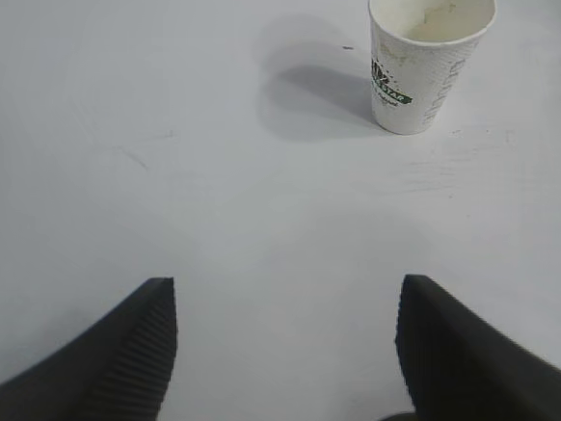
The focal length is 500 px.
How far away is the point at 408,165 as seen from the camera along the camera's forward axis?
426mm

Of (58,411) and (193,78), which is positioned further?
(193,78)

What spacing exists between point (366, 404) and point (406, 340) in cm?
24.5

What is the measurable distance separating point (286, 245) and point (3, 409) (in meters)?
0.330

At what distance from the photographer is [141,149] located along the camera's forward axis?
450 mm

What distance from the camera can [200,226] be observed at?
0.410 m

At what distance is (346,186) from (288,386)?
166 millimetres

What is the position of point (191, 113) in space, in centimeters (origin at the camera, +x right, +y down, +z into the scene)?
(-8.4, -9.2, 46.7)

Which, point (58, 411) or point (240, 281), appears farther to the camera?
point (240, 281)

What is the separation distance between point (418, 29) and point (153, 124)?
25.0cm

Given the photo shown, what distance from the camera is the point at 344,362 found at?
353 millimetres

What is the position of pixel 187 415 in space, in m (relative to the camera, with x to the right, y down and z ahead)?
(-0.062, 0.138, 0.344)

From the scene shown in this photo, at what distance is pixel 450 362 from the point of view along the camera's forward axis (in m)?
0.092

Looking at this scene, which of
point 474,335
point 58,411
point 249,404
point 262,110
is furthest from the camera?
point 262,110

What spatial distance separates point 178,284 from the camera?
1.270ft

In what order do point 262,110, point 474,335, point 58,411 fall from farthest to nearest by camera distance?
point 262,110 > point 474,335 > point 58,411

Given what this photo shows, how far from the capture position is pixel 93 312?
1.251 feet

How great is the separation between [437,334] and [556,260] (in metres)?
0.333

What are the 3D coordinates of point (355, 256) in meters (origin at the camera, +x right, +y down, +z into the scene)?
(0.058, 0.036, 0.389)

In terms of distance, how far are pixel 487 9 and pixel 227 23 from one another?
271 millimetres

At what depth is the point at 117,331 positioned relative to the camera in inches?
3.67

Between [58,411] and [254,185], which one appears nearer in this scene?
[58,411]

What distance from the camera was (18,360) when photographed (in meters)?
0.368
